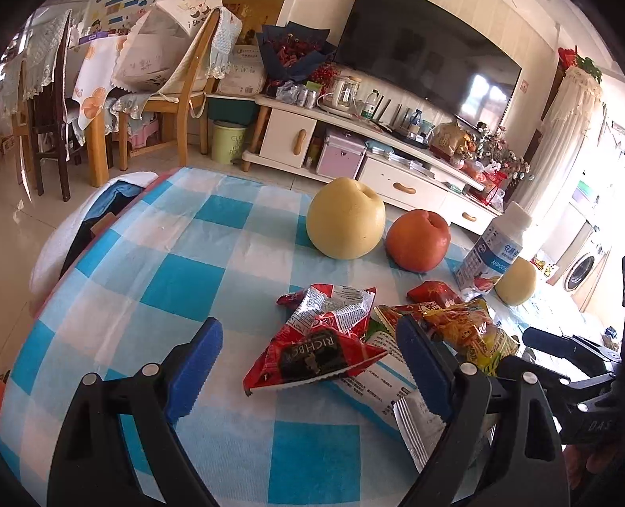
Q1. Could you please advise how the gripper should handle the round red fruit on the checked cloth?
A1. Grip it gently around its sides so that it doesn't get bruised or roll away.

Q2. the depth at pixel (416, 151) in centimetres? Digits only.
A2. 116.1

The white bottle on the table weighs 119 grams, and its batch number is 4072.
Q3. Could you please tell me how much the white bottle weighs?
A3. 119 grams

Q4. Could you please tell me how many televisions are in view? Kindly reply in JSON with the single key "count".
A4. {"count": 1}

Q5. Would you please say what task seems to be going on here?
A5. A gripper seems to be about to pick up or tidy items on a table with a checked cloth.

